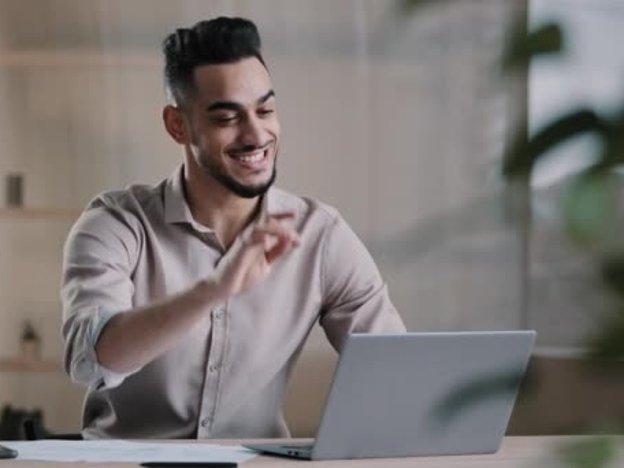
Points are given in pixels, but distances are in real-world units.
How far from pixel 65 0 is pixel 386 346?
13.0 ft

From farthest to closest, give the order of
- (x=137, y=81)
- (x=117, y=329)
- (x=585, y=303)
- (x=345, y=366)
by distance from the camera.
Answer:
(x=137, y=81) → (x=117, y=329) → (x=345, y=366) → (x=585, y=303)

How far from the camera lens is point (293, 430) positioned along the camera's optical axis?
677 cm

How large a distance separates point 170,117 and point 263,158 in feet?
0.88

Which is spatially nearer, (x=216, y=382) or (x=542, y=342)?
(x=216, y=382)

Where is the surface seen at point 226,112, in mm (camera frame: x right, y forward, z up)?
(-158, 4138, 223)

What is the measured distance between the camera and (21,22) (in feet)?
22.2

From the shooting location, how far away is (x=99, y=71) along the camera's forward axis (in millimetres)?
6778

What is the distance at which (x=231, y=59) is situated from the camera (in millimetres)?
4203

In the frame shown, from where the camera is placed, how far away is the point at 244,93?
4.14m

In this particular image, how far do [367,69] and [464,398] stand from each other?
6416 mm

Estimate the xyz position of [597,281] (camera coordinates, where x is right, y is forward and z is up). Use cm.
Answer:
(6, 47, -1)

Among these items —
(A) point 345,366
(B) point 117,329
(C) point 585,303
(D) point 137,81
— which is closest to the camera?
(C) point 585,303

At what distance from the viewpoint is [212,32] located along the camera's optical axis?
4243 millimetres

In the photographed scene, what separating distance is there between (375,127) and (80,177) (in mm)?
920

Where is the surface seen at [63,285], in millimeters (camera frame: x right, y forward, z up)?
(-445, 4022, -92)

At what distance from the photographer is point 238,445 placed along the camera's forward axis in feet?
11.2

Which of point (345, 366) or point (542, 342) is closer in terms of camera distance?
point (345, 366)

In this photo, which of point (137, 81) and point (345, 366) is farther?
point (137, 81)

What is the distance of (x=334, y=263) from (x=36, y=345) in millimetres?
2676

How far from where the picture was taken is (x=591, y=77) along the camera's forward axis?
0.58 meters

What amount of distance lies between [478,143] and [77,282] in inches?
124

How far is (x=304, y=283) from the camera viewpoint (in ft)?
13.8
